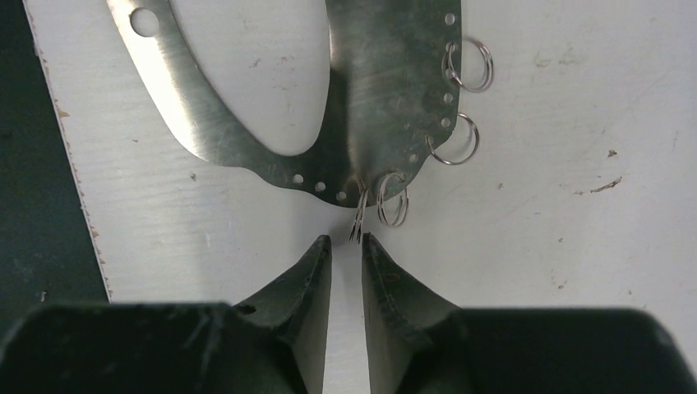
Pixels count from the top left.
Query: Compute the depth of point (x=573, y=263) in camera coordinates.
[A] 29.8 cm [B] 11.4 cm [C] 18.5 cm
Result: [C] 18.5 cm
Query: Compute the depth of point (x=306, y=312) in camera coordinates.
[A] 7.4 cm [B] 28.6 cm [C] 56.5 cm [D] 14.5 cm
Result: [A] 7.4 cm
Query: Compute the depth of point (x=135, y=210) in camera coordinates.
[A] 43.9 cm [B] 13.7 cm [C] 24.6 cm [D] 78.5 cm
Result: [B] 13.7 cm
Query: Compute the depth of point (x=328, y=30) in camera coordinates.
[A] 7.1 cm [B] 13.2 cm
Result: [B] 13.2 cm
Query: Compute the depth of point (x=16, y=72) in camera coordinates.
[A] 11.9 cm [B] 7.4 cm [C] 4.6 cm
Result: [A] 11.9 cm
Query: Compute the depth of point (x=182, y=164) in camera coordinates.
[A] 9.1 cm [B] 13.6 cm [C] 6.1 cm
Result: [B] 13.6 cm
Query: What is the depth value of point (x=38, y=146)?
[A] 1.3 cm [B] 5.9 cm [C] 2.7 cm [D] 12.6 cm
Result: [D] 12.6 cm
